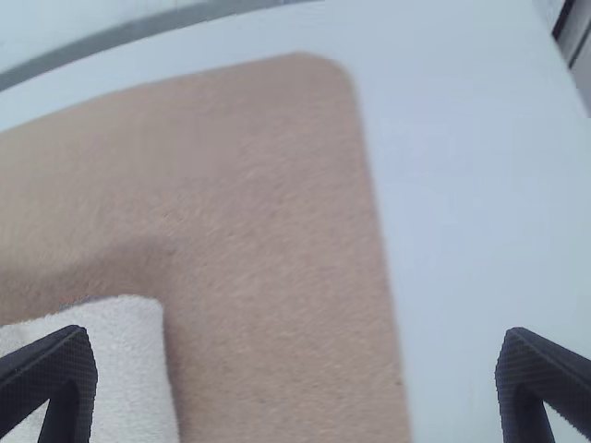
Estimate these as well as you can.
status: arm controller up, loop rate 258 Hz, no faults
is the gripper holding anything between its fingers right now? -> No, the space between the two fingertips is empty.
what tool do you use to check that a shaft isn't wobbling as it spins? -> A dial indicator.
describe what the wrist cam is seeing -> A flat brown piece with a soft, fabric-like texture lies on a smooth pale surface, and a smaller whitish piece is at the lower left. Two dark gripper fingertips poke in at the bottom corners. The picture is a bit blurry.
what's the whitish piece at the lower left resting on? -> It looks to be resting on the flat brown piece.
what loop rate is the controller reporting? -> The controller is reporting a loop rate of 258 Hz.
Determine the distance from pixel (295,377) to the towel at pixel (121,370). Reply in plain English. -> I get 9.9 centimetres.
